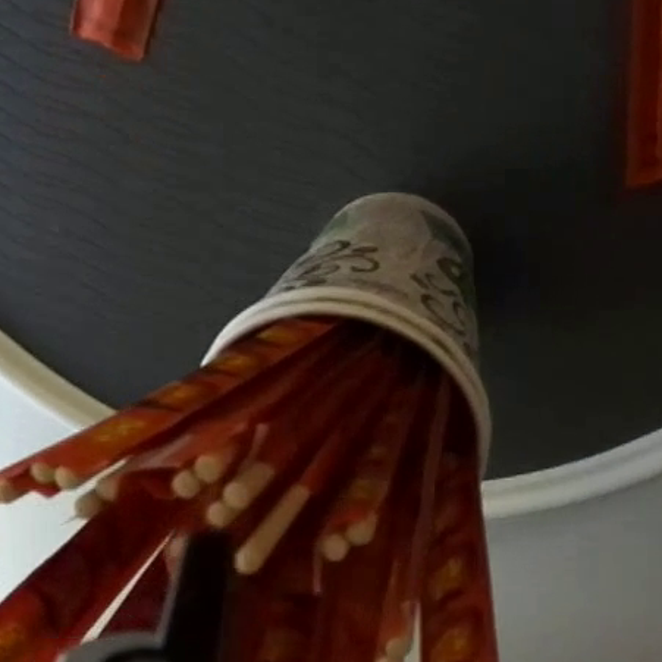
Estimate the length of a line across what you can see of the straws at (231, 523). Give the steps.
Real size ≈ 10.7 cm
Edges: (10, 466), (487, 591)
Size in the image = √((487 − 10)² + (591 − 466)²) = 493 px
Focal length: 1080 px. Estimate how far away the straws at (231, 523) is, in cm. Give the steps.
Distance from the camera = focal length × real size ÷ size in the image = 1080 × 10.7 ÷ 493 = 23.4 cm
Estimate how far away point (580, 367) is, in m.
0.419
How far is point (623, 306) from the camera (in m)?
0.402
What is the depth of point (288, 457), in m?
0.217
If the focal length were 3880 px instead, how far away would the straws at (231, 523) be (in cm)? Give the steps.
Distance from the camera = focal length × real size ÷ size in the image = 3880 × 10.7 ÷ 493 = 84.2 cm
